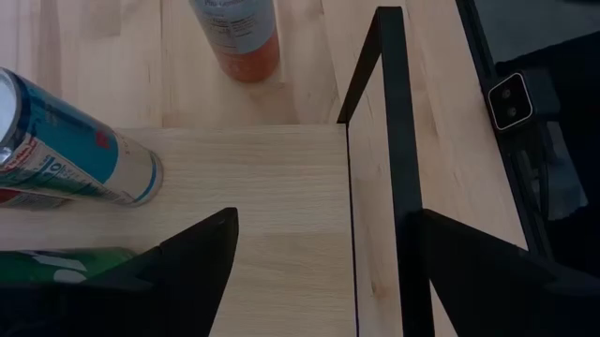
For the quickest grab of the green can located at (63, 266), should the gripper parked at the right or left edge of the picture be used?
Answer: left
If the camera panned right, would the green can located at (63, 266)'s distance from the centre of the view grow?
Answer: yes
